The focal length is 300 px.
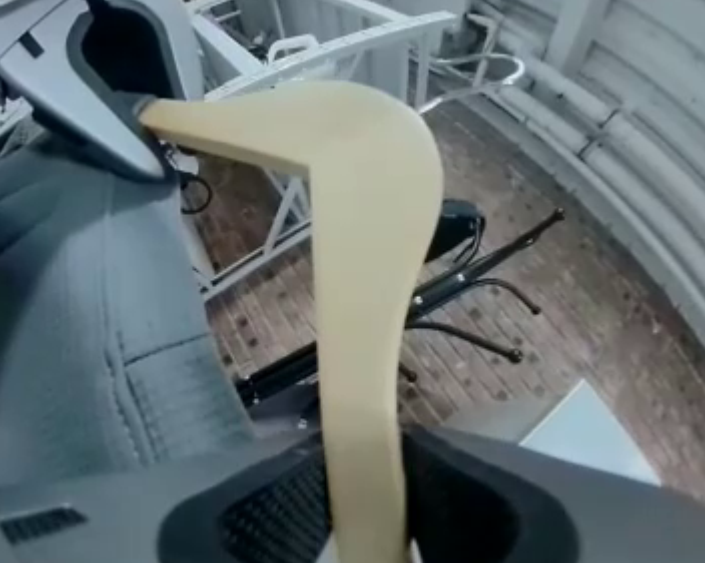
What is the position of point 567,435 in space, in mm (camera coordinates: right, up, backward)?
(280, -207, -320)

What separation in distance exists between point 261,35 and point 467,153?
1230 millimetres

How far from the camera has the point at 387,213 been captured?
0.102 meters

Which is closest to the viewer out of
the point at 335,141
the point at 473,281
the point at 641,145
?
the point at 335,141

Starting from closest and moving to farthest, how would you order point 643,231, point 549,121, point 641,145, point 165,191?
point 165,191 → point 641,145 → point 643,231 → point 549,121

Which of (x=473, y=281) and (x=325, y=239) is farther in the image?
(x=473, y=281)

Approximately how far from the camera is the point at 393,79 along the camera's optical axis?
33.16 inches

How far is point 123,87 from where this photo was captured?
13.4cm

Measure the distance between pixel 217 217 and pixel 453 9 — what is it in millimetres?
1501

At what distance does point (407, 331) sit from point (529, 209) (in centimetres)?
77.4

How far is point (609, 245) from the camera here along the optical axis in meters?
1.080

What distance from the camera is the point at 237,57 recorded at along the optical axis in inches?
23.83

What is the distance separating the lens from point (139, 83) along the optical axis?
132 millimetres

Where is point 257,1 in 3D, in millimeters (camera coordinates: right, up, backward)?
(-476, 1321, -1092)

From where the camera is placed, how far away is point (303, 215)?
1.077 m

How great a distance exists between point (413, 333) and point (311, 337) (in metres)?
0.351

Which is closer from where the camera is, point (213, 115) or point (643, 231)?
point (213, 115)

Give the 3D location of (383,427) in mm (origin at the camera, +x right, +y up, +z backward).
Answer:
(9, -44, -87)

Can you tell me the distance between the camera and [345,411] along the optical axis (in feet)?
0.295

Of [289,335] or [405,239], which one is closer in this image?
[405,239]

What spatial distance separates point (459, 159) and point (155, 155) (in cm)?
140.8

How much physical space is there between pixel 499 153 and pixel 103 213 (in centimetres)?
156.5

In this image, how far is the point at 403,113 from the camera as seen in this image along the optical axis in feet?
0.316
